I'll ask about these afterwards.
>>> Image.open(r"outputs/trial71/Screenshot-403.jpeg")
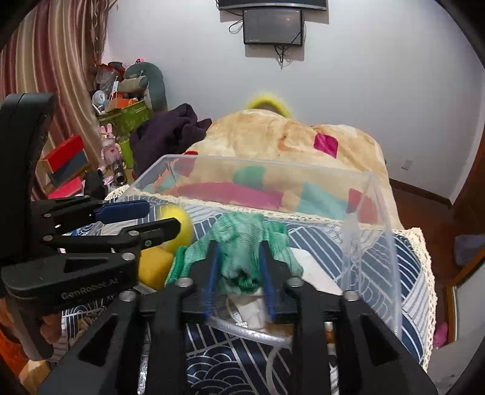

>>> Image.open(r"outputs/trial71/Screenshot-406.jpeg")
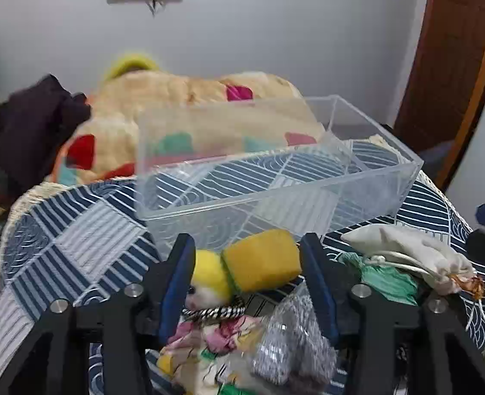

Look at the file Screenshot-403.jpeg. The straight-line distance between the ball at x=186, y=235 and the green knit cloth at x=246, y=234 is 68 millimeters.
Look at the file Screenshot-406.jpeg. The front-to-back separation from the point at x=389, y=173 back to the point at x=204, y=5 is 937 millimeters.
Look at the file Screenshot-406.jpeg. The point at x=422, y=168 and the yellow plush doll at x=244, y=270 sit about 1836 millimeters from each other.
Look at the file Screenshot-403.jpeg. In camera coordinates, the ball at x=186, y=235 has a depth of 176 millimeters.
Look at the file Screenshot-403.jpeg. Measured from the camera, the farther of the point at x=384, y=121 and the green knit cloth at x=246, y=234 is the point at x=384, y=121.
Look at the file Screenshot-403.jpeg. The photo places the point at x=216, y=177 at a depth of 225 millimeters.
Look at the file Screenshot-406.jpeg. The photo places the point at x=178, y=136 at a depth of 292 millimeters.
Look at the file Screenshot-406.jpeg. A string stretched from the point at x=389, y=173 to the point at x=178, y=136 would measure 226 millimeters.
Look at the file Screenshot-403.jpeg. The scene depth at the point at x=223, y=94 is 1293 millimeters.
